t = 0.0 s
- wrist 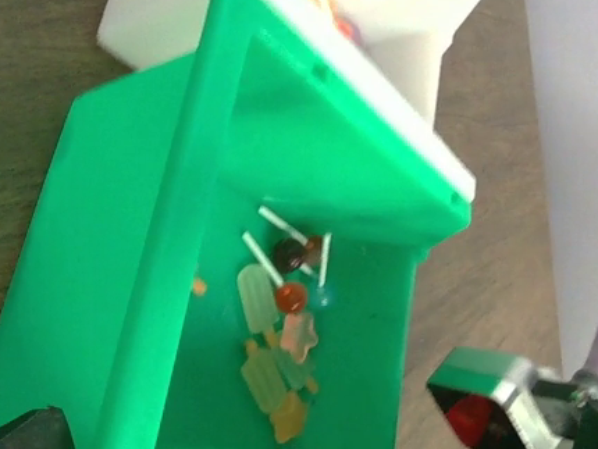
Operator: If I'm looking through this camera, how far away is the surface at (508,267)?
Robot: Roughly 48.9 centimetres.
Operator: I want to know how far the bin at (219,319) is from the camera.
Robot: 21.3 centimetres or so.
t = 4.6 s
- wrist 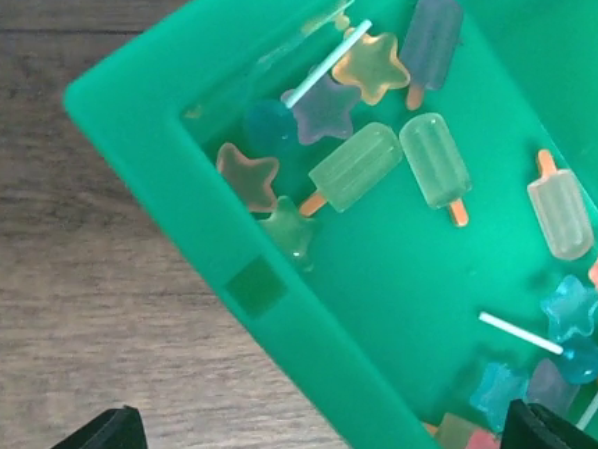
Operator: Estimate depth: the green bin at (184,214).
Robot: Roughly 9.3 centimetres from the viewpoint.
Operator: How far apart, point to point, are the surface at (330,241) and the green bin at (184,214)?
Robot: The distance is about 6.7 centimetres.
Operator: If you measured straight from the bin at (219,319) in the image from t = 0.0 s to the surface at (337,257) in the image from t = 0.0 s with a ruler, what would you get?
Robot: That's roughly 7.0 centimetres.
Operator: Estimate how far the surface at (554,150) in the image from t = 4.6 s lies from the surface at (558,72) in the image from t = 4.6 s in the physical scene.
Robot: Looks like 2.7 centimetres.
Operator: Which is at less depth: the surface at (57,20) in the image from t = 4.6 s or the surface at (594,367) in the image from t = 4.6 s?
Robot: The nearer one is the surface at (57,20) in the image from t = 4.6 s.
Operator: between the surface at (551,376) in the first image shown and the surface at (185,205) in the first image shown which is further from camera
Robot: The surface at (551,376) in the first image shown is the farther one.
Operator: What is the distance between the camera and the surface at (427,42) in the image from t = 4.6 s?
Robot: About 15.6 centimetres.
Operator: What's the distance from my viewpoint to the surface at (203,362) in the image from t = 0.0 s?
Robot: It's roughly 20.5 centimetres from the lens.
